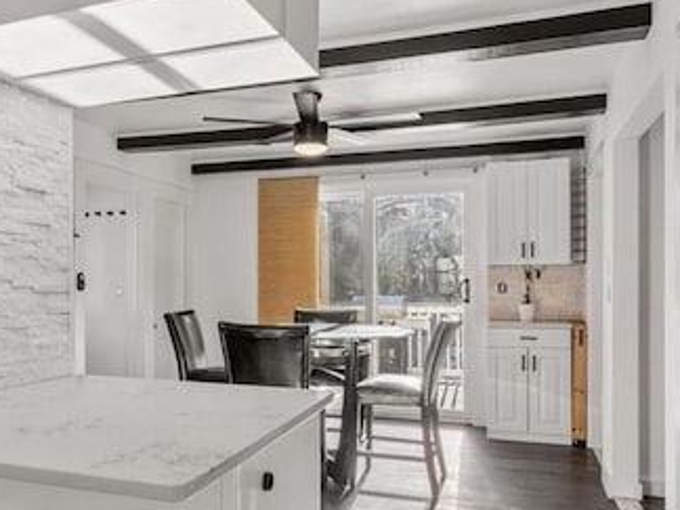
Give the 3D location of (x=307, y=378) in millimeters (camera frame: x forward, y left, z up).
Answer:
(3236, 187, -658)

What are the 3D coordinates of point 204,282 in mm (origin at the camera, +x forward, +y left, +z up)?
(6166, 1410, -283)

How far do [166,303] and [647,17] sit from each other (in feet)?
14.5

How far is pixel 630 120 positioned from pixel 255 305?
373cm

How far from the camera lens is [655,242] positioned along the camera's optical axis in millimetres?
3913

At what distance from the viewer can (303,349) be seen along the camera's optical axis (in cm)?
319

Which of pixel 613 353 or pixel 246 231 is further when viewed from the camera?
pixel 246 231

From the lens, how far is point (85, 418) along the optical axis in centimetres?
140

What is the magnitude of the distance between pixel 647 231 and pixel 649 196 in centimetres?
22

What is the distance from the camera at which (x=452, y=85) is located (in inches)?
155

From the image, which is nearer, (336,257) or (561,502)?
(561,502)

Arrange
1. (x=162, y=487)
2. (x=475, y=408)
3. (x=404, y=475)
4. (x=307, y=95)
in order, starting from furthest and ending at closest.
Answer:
(x=475, y=408)
(x=404, y=475)
(x=307, y=95)
(x=162, y=487)

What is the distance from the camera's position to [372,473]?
158 inches

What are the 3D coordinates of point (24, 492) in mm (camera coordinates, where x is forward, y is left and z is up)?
(1349, 741, -555)

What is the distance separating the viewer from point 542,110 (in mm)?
4241

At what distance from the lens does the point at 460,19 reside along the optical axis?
2.92 meters

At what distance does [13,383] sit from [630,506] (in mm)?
3291

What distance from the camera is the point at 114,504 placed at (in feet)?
4.24

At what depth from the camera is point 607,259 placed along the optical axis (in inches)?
152

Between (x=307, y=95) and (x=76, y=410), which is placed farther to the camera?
(x=307, y=95)

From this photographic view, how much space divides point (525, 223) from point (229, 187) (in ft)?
9.16

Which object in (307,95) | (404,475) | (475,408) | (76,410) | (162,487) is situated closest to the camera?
(162,487)

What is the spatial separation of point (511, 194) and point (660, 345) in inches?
68.6
